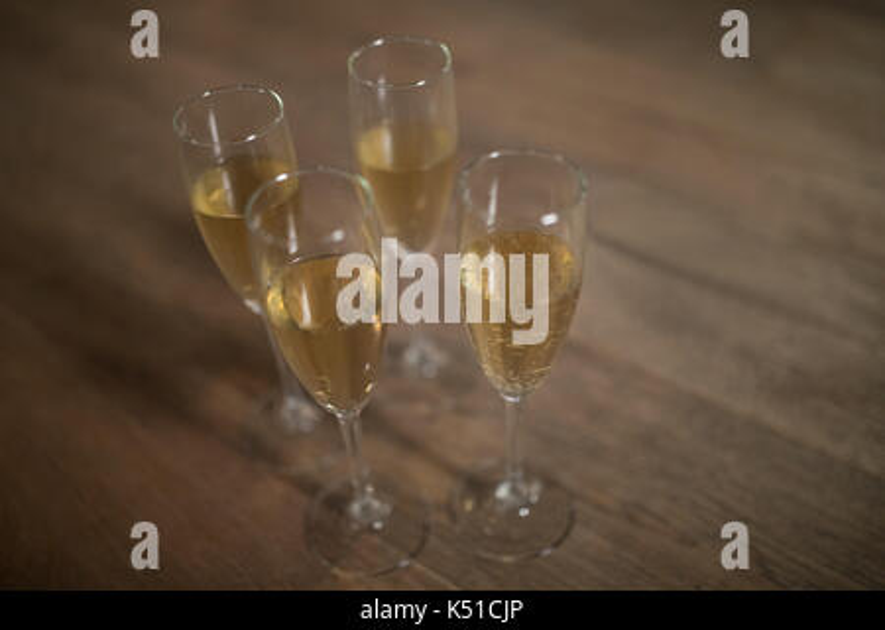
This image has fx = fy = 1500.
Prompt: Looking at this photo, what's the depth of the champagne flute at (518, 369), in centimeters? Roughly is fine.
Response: 69 centimeters

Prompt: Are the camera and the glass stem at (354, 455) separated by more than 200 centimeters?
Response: no

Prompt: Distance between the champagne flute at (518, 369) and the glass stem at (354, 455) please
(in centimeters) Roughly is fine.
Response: 10 centimeters

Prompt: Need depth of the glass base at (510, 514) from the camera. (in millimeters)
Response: 762 millimeters

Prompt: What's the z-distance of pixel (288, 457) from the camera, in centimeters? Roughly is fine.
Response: 78 centimeters

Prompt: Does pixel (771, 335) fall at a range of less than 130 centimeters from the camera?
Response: yes

